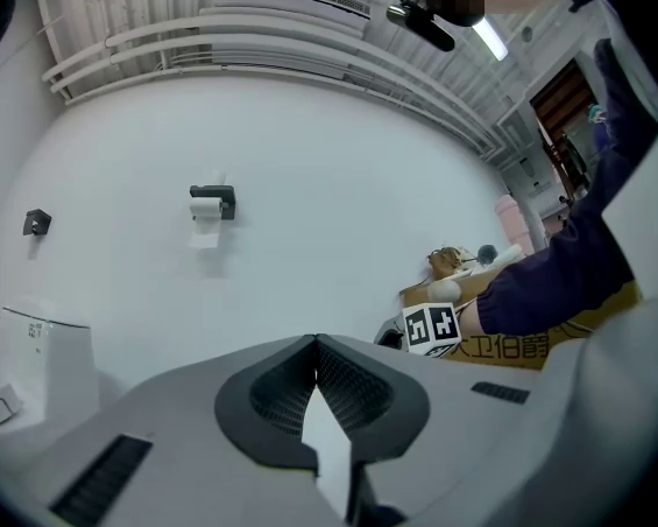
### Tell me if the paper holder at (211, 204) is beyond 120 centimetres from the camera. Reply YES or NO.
NO.

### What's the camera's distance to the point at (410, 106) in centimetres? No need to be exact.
155 centimetres.

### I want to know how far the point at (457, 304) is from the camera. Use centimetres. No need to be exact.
52 centimetres.

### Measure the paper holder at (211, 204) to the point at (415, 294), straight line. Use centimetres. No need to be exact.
86 centimetres.

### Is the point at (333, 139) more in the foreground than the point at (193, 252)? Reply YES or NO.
NO.

